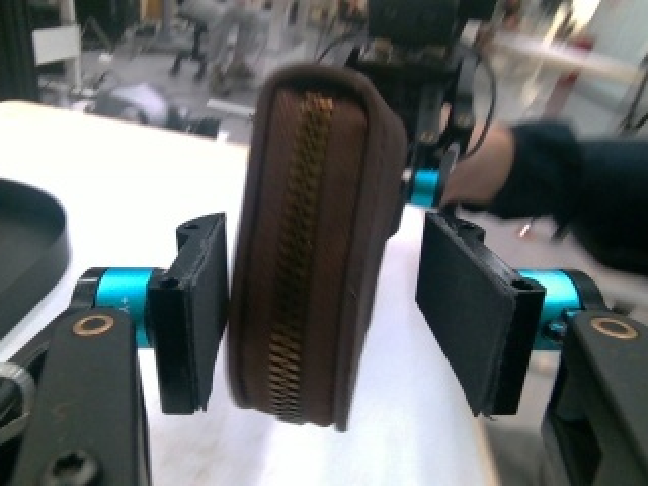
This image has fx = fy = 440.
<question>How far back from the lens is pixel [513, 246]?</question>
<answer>188.7 cm</answer>
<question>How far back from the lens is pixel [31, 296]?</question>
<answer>25.4 cm</answer>
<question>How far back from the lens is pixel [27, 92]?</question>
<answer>109.7 cm</answer>
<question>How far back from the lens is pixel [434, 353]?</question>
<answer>31.3 cm</answer>
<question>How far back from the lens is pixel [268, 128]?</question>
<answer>8.5 cm</answer>
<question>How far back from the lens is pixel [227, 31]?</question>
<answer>299.2 cm</answer>
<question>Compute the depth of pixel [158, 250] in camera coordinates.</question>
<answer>33.9 cm</answer>
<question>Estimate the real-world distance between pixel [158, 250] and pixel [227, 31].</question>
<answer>308.6 cm</answer>
